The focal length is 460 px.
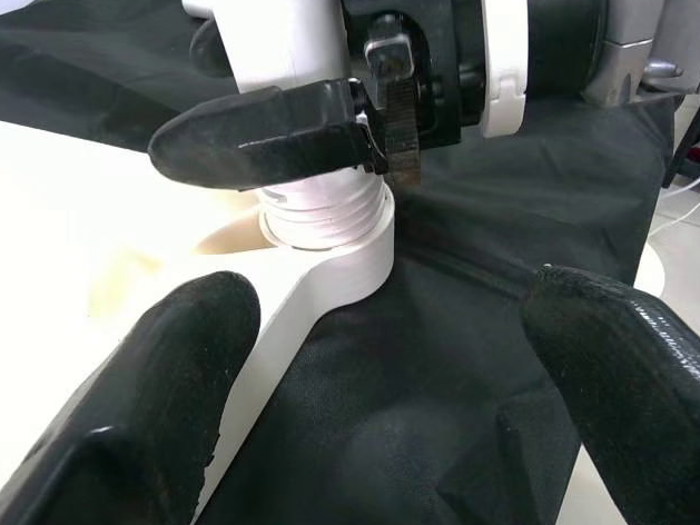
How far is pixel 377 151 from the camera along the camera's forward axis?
0.121 metres

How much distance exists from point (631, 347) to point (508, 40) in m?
0.079

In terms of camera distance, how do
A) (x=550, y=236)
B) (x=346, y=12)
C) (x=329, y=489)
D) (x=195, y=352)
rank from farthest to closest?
1. (x=550, y=236)
2. (x=329, y=489)
3. (x=346, y=12)
4. (x=195, y=352)

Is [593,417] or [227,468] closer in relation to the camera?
[593,417]

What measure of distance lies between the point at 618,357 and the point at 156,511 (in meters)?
0.071

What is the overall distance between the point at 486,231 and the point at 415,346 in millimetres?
77

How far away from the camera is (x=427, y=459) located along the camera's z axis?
0.551ft

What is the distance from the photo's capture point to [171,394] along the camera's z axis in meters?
0.065

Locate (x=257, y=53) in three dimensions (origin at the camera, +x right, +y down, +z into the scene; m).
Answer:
(-0.026, -0.059, 0.127)

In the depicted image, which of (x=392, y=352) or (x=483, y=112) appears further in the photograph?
(x=392, y=352)

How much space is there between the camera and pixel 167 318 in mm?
74

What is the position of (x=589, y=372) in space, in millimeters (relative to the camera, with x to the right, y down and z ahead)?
(41, 19, 76)

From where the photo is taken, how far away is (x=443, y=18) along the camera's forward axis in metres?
0.109

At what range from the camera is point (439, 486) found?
161 mm

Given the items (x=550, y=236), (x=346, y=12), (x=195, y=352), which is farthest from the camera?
(x=550, y=236)

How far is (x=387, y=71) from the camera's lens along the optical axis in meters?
0.112

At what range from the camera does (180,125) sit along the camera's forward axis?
0.123 m

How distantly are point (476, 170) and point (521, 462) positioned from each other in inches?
6.48

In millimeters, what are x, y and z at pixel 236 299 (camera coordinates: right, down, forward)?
(-23, 8, 91)

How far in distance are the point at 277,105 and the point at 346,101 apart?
0.018 metres

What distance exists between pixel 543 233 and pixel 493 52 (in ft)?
0.469

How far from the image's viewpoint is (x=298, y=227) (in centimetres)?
18.2
